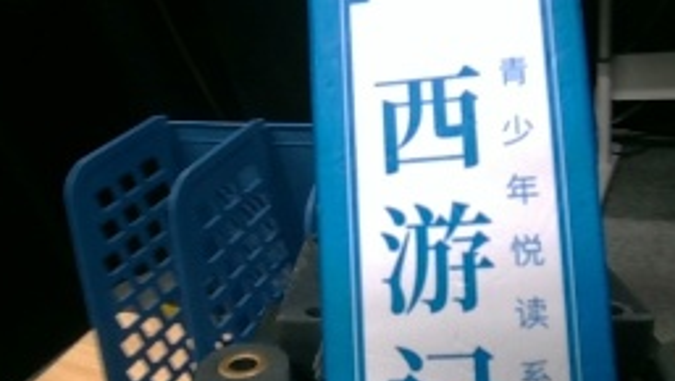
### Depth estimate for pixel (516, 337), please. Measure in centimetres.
It's roughly 6.5 centimetres from the lens.

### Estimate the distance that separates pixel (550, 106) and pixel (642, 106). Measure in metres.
Approximately 2.132 metres.

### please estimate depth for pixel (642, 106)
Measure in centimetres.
I'd estimate 191.0 centimetres.

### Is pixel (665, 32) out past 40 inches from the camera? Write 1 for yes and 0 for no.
1

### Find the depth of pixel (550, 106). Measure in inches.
The camera is 2.6 inches from pixel (550, 106).

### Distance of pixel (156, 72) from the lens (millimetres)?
Somewhere near 1553 millimetres.

